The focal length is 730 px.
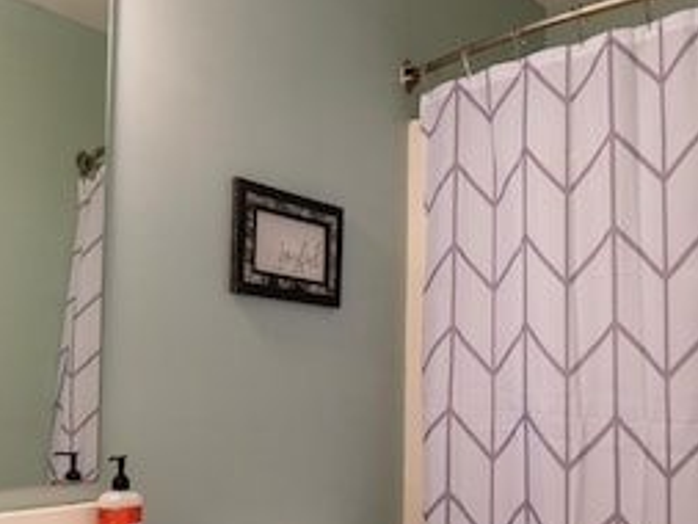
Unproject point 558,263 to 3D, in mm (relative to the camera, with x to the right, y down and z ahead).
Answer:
(464, 7, 1555)

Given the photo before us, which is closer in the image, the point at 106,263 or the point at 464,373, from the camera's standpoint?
the point at 106,263

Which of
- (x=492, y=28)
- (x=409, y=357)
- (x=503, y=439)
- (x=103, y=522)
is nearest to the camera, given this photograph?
(x=103, y=522)

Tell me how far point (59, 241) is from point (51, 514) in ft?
1.45

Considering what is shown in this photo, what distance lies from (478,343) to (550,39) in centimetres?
131

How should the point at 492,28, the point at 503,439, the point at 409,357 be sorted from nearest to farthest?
the point at 503,439 < the point at 409,357 < the point at 492,28

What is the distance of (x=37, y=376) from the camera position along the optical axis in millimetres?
1252

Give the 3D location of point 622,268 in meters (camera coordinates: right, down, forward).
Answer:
(0.57, 0.02, 1.46)

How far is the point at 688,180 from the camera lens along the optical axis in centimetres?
138

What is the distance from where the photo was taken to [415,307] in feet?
6.17

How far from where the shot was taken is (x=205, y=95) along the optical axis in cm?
152

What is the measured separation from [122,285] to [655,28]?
115 centimetres

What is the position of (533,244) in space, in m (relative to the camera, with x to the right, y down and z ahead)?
(0.42, -0.03, 1.60)

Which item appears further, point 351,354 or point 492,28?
point 492,28

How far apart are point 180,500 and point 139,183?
58 cm

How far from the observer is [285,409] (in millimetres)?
1573

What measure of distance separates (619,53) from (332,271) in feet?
2.54

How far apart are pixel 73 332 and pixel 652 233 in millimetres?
1088

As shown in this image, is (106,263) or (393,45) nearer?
(106,263)

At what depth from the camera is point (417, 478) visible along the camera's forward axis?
1819mm

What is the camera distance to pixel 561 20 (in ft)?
5.29

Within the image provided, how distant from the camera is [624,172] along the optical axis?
149 cm

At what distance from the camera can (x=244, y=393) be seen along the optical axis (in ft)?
4.93
